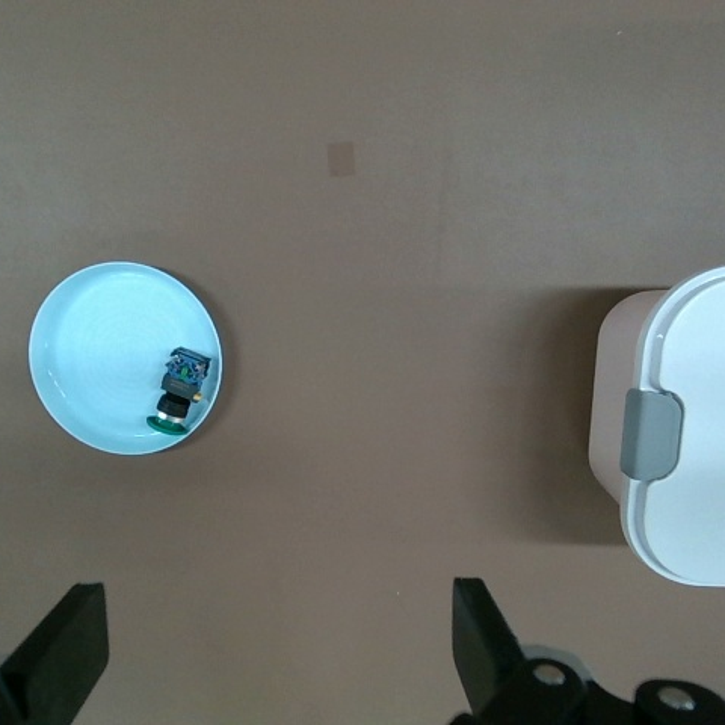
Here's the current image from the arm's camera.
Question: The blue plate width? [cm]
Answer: 18.7 centimetres

